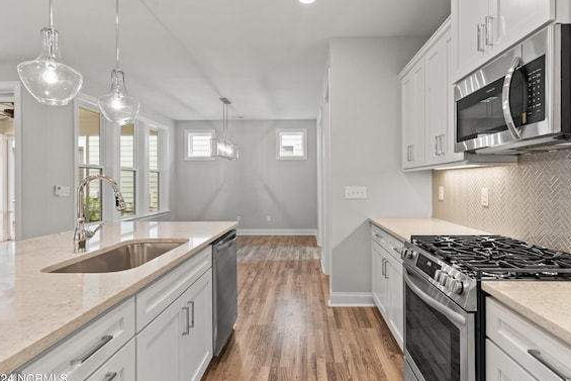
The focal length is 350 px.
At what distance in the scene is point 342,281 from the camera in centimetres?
351

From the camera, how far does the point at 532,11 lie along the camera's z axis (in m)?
1.32

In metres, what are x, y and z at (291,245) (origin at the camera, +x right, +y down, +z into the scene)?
(0.13, 1.07, 6.93)

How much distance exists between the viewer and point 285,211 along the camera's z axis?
8130mm

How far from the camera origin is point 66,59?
415 cm

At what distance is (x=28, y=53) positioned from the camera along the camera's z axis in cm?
395

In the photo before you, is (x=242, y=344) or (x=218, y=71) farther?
(x=218, y=71)

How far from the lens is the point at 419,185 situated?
11.3 feet

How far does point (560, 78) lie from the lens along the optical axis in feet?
4.02

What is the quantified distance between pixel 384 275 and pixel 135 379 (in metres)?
2.04

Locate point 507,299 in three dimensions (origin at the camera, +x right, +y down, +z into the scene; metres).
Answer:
(0.69, 0.34, 1.07)

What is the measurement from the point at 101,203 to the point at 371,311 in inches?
177

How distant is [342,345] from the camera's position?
8.73 ft

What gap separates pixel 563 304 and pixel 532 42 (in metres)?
0.99

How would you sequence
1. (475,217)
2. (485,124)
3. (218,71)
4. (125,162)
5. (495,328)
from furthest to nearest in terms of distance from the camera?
(125,162) > (218,71) > (475,217) > (485,124) > (495,328)

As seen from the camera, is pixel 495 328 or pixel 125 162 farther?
pixel 125 162

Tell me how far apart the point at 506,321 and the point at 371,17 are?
2719 millimetres

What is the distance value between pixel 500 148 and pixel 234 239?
2092 mm

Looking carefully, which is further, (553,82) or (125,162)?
(125,162)

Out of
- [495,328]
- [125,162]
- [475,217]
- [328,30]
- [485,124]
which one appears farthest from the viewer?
[125,162]

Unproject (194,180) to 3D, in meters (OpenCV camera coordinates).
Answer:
(-2.11, -0.24, 8.28)

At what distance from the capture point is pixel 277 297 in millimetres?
3783

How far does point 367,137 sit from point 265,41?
1.43 meters
